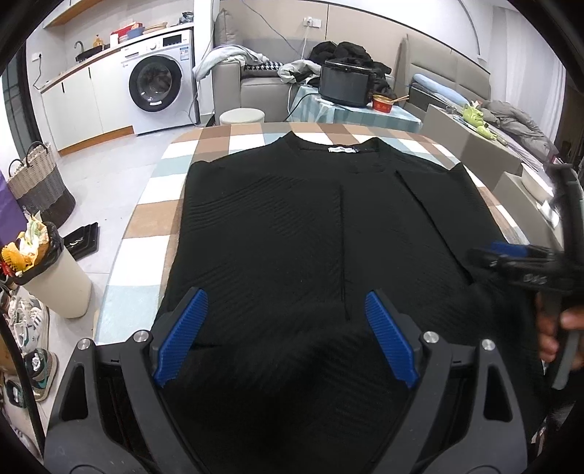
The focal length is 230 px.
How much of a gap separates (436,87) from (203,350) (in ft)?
10.519

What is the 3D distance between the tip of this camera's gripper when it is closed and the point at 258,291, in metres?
0.052

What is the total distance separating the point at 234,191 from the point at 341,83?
102.0 centimetres

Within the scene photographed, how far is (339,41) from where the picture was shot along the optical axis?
1.866 metres

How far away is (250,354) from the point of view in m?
0.129

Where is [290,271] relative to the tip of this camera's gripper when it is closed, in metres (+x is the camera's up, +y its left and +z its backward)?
(0.000, -0.006, -0.062)

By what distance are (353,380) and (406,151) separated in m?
0.490

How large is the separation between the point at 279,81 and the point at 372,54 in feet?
5.708

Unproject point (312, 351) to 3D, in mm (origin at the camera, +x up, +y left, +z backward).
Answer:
(-79, -19, -133)

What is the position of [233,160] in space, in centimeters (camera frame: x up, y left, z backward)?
(10.4, 7.4, -31.8)

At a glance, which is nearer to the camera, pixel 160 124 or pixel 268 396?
pixel 268 396

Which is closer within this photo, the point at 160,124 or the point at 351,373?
the point at 351,373

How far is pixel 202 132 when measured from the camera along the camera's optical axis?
451 millimetres

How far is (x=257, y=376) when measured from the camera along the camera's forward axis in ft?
0.387

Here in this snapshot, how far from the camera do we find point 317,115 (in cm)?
107.9

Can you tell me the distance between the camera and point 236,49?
1.243 meters

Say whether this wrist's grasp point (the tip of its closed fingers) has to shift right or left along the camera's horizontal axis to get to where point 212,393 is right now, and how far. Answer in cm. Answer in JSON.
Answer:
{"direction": "left", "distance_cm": 4.3}

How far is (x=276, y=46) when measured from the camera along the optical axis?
5.702 ft

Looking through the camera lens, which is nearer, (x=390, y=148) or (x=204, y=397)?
(x=204, y=397)

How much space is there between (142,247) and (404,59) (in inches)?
138.04

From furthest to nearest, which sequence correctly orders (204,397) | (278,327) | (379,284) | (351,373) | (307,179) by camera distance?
(307,179)
(379,284)
(278,327)
(351,373)
(204,397)

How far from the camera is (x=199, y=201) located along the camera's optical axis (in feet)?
0.804

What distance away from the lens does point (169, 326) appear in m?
0.076

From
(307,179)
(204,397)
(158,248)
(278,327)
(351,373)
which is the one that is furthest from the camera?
(307,179)

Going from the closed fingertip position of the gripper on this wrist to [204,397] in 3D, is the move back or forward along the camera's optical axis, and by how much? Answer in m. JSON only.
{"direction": "back", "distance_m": 0.026}

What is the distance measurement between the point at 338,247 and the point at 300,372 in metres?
0.126

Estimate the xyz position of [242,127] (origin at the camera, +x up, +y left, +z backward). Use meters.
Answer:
(0.234, 0.093, -0.468)
